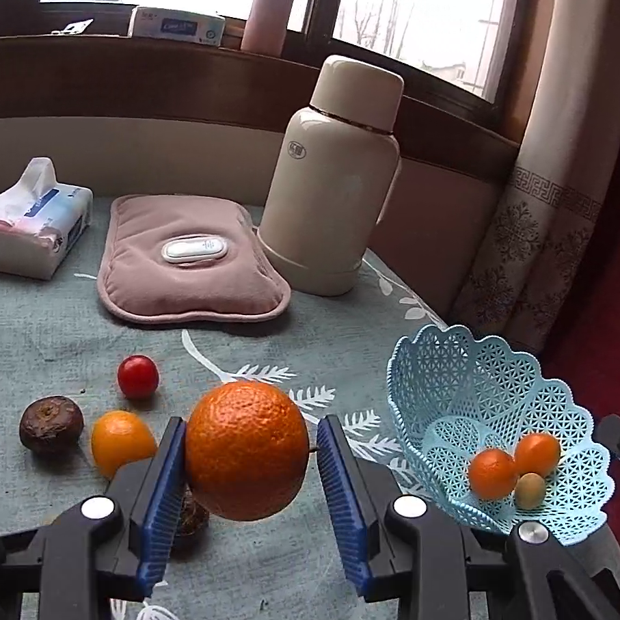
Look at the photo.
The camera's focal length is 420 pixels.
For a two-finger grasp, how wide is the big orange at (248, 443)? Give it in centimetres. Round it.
approx. 3 centimeters
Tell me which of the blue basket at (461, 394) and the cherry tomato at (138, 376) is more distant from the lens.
the blue basket
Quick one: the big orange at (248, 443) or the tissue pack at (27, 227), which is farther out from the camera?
the tissue pack
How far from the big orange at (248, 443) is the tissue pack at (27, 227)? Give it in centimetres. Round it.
approx. 33 centimeters
